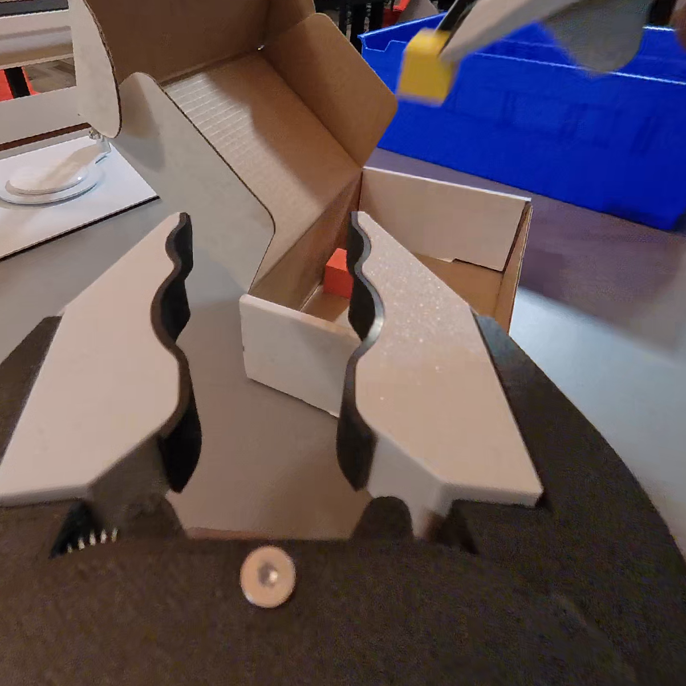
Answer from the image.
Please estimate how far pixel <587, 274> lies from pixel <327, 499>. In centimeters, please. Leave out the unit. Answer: 23.2
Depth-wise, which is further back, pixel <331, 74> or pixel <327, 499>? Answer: pixel <331, 74>
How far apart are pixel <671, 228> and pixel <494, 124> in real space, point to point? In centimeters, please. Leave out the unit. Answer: 14.8
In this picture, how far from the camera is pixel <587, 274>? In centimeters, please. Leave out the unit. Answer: 32.1
